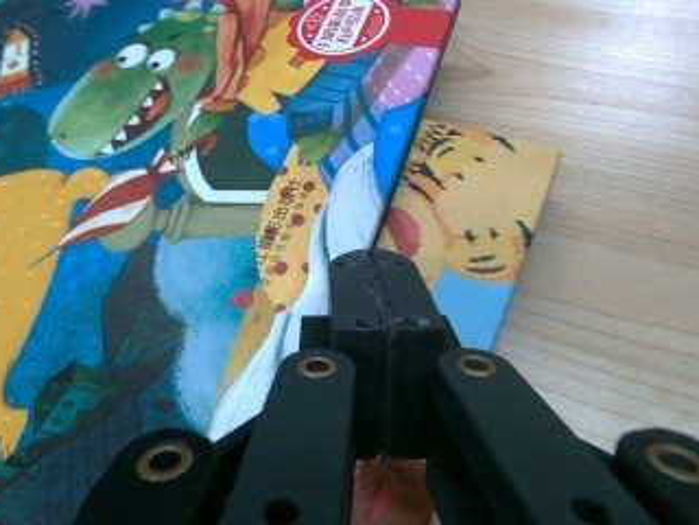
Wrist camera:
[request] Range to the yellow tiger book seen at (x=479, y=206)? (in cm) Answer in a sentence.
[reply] In camera coordinates, the yellow tiger book seen at (x=479, y=206) has a depth of 12.4 cm.
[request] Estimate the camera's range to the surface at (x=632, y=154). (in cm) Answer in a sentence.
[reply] Measured from the camera, the surface at (x=632, y=154) is 14.9 cm away.
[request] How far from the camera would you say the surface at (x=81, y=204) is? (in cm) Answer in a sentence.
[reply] Measured from the camera, the surface at (x=81, y=204) is 13.4 cm away.
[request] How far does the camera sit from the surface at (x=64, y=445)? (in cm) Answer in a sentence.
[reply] As far as I can tell, the surface at (x=64, y=445) is 9.6 cm from the camera.
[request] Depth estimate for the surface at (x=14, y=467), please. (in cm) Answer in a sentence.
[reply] Relative to the camera, the surface at (x=14, y=467) sits at a depth of 10.1 cm.
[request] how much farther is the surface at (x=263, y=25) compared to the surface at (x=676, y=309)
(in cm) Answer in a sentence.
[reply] The front-to-back separation from the surface at (x=676, y=309) back to the surface at (x=263, y=25) is 3.8 cm.
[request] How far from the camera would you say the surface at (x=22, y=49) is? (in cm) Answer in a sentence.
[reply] From the viewpoint of this photo, the surface at (x=22, y=49) is 17.5 cm away.
